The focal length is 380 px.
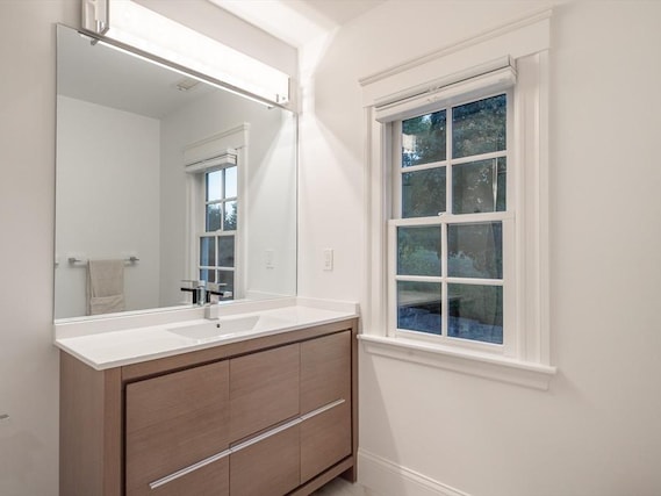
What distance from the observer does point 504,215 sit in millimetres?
1663

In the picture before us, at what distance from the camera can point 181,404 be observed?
135 centimetres

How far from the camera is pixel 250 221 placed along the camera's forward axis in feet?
7.52

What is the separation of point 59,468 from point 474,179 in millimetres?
2123

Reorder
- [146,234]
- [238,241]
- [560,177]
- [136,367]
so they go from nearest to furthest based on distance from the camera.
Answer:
1. [136,367]
2. [560,177]
3. [146,234]
4. [238,241]

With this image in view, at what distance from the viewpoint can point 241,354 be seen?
1548 mm

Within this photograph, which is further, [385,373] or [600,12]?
[385,373]

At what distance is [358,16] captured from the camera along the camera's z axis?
7.14ft

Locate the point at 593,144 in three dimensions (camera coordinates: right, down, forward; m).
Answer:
(0.97, -0.38, 1.45)

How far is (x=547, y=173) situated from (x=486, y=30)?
2.24 feet

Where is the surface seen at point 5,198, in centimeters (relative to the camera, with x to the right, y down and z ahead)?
(-122, -19, 139)

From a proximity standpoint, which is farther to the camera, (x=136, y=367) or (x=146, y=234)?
(x=146, y=234)

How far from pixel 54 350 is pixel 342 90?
76.2 inches

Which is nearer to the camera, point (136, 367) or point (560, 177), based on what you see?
point (136, 367)

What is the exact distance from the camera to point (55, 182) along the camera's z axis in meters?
1.51

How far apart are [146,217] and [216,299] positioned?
1.73 ft

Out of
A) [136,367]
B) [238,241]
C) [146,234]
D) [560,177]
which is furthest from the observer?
[238,241]

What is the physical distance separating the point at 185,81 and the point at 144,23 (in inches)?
11.7

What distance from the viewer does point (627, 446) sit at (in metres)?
1.38

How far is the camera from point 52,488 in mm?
1467

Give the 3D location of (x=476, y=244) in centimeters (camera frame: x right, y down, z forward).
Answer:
(66, -2, 177)

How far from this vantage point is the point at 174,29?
182cm

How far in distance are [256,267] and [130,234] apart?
2.48 feet
